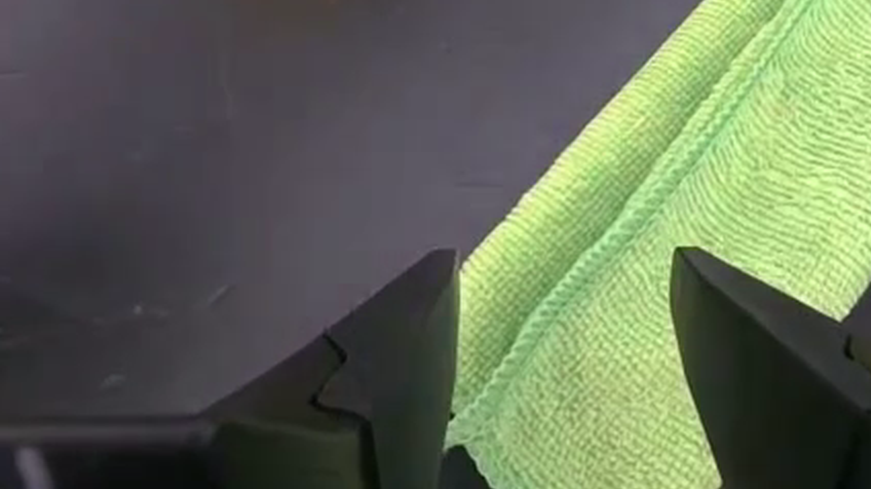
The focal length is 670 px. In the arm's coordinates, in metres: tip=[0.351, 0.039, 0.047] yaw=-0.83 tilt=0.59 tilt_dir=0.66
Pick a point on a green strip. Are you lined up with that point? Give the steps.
Green strip: at (524, 405)
Spot straight below the gripper: (539, 298)
Offset right in the picture ≈ -0.004 m
Offset up in the picture ≈ -0.025 m
Picture right, in the arm's axes = (cos(yaw), sin(yaw)) = (cos(-0.83), sin(-0.83)) = (0.675, -0.738)
Picture up, in the arm's axes = (-sin(yaw), cos(yaw)) = (0.738, 0.675)
Move = offset right * picture right + offset up * picture up = -0.004 * (0.675, -0.738) + (-0.025) * (0.738, 0.675) = (-0.021, -0.014) m
Goal = tip + move = (0.351, 0.039) + (-0.021, -0.014) = (0.330, 0.025) m
Distance to move = sqrt((-0.021)^2 + (-0.014)^2) = 0.025 m
Lined up (within 0.02 m)? 0.025 >= 0.02, so no
